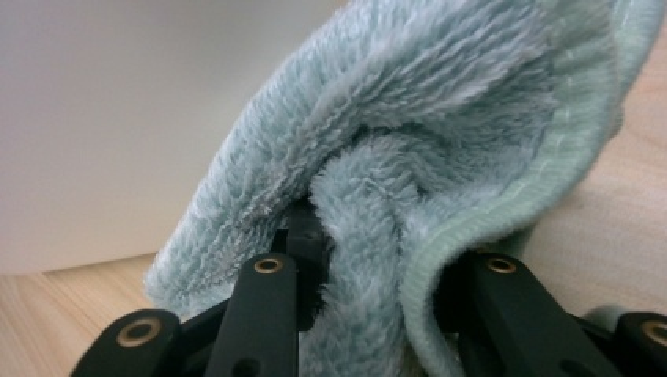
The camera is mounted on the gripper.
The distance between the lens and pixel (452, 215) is 7.0 centimetres.
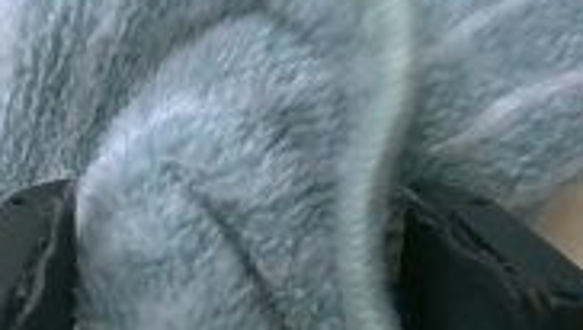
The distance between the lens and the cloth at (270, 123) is 8.4 centimetres.
